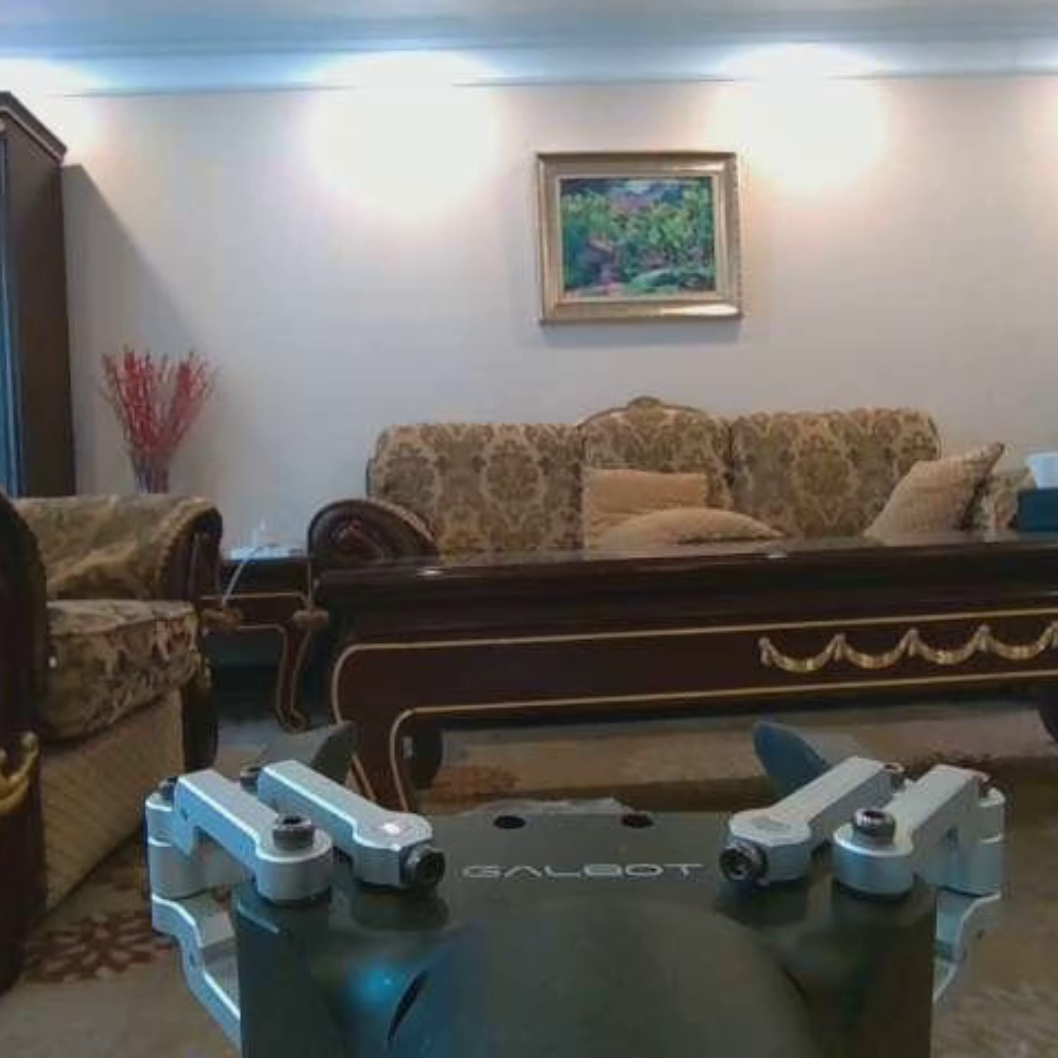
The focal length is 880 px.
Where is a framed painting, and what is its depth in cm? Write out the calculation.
Position in the image: (638, 234)
Endpoints: (538, 238), (739, 238)
Size in pixels = 739 − 538 = 201 px
Actual size ≈ 80.4 cm
Distance = focal length × actual size ÷ size in pixels = 880 × 80.4 ÷ 201 = 352.0 cm
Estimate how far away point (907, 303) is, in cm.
354.3
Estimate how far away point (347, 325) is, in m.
3.42
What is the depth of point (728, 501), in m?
3.18
